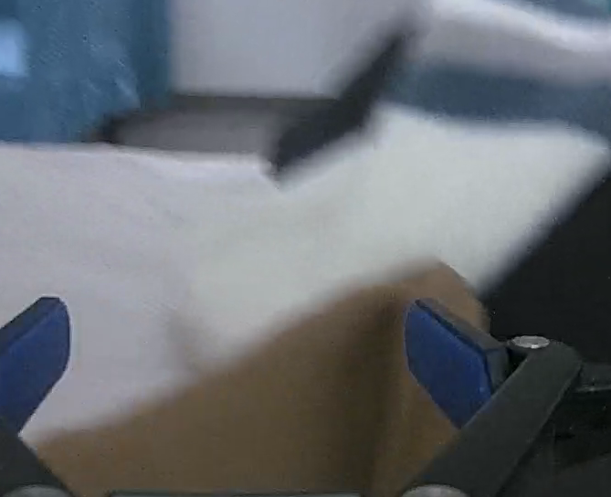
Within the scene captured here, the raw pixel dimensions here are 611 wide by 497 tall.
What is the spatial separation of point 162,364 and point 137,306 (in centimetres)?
6.1

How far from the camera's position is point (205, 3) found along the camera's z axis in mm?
2185

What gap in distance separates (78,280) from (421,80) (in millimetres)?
277

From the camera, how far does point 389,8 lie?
7.527ft

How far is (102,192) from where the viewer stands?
560mm

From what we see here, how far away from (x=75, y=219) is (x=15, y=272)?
82mm

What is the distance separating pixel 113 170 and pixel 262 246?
0.966ft

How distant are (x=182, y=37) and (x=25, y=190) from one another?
1.821m

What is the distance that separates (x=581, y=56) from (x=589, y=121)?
1.31 inches

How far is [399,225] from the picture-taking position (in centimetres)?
31.7

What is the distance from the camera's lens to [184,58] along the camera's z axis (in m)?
2.276

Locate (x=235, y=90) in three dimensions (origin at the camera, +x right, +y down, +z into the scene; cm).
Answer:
(-24.9, -56.2, 236.7)

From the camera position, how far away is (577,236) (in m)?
0.299

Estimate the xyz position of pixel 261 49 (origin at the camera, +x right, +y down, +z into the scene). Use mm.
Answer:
(-149, -695, 2305)

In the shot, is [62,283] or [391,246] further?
[62,283]

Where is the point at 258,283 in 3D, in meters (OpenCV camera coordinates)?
(-0.024, 0.018, 0.344)

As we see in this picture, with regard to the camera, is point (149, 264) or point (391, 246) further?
point (149, 264)

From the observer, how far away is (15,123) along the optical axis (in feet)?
4.751

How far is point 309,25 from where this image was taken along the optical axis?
7.493 feet

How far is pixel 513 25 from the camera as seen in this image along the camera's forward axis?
0.319m
